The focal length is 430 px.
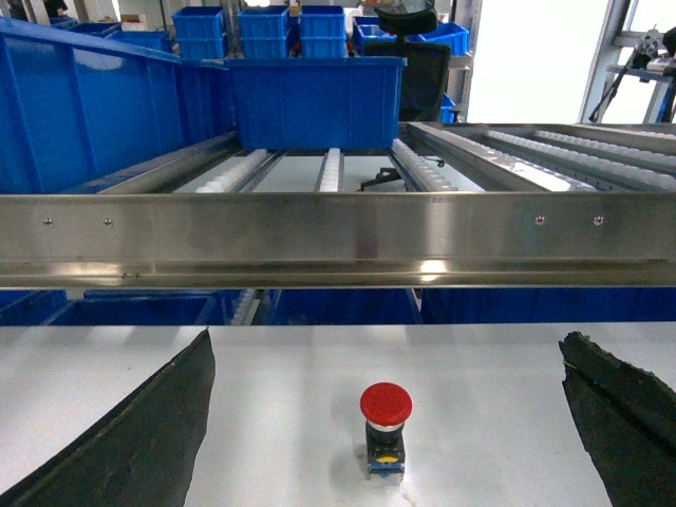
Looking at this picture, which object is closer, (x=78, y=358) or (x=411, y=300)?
(x=78, y=358)

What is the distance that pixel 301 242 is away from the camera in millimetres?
397

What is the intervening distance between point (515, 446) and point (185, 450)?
0.348m

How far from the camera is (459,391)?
16.24 inches

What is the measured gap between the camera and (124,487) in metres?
0.070

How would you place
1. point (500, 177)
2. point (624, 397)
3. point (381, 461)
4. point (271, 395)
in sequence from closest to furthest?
1. point (624, 397)
2. point (381, 461)
3. point (271, 395)
4. point (500, 177)

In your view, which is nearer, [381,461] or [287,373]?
[381,461]

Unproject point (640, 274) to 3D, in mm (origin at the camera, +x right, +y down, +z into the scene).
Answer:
(290, 10, 419)

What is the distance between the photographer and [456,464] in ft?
1.136

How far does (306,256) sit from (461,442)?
0.700ft

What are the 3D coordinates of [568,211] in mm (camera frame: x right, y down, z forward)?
(203, -48, 388)

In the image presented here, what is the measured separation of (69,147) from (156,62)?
0.920 ft

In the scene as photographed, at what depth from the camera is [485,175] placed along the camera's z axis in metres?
0.644

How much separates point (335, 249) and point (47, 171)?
30.5cm

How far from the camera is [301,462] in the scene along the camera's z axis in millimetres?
348

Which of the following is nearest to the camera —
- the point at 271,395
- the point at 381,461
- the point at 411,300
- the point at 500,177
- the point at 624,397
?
the point at 624,397

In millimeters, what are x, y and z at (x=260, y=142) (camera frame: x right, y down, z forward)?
(-176, -248, 867)

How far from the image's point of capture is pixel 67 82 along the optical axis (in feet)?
1.498

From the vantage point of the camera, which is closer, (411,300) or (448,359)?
(448,359)

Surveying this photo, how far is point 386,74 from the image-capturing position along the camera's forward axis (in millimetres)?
815

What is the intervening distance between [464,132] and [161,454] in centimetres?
136.6

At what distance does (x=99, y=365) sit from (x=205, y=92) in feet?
1.980

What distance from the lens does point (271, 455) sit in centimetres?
35.2
